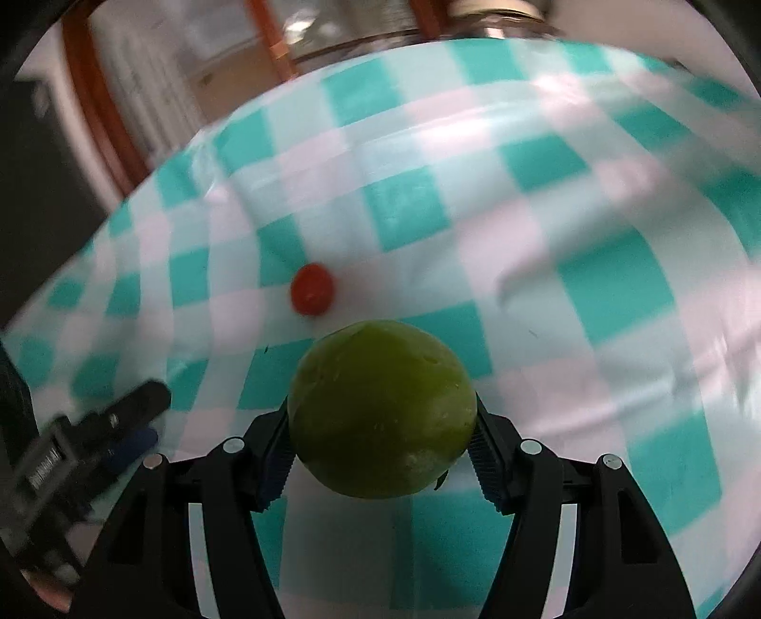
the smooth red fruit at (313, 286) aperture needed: 3.5 centimetres
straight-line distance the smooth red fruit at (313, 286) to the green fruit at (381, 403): 15.7 centimetres
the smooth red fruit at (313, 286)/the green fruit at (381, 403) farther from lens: The smooth red fruit
